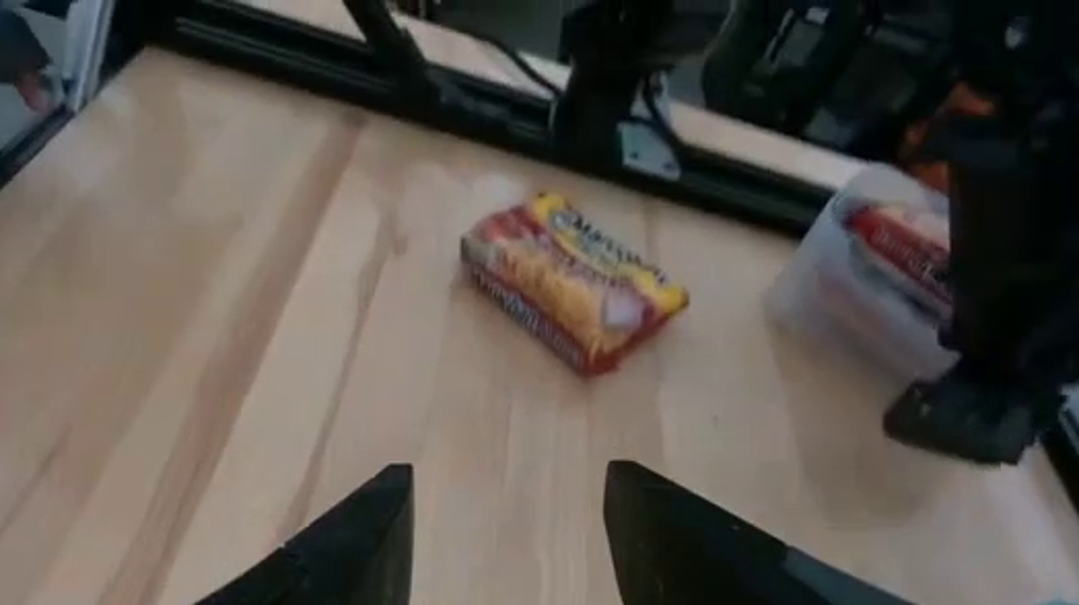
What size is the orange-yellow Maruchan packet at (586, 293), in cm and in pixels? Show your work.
True size ≈ 12.5 cm
Edge pixels: (493, 215), (643, 340)
Size in pixels = √((643 − 493)² + (340 − 215)²) = 195 px
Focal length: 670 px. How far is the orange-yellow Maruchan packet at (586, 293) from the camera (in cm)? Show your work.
Distance = focal length × true size ÷ size in pixels = 670 × 12.5 ÷ 195 = 42.9 cm
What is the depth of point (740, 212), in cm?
55.2
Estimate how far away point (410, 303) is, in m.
0.410
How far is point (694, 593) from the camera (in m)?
0.076
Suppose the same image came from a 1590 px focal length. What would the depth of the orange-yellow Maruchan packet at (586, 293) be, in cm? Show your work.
Distance = focal length × true size ÷ size in pixels = 1590 × 12.5 ÷ 195 = 101.9 cm
